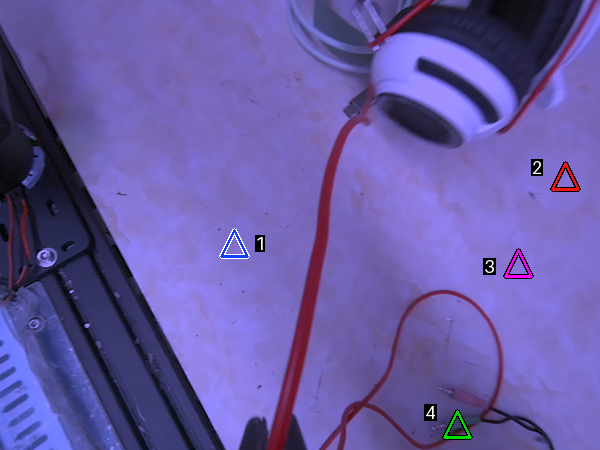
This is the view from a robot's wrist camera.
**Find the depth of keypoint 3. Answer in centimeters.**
40.1 cm

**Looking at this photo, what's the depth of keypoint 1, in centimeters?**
33.0 cm

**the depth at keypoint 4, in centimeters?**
33.7 cm

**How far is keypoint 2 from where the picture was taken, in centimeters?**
45.0 cm

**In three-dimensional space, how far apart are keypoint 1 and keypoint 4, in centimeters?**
25.8 cm

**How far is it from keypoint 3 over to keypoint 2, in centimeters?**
13.2 cm

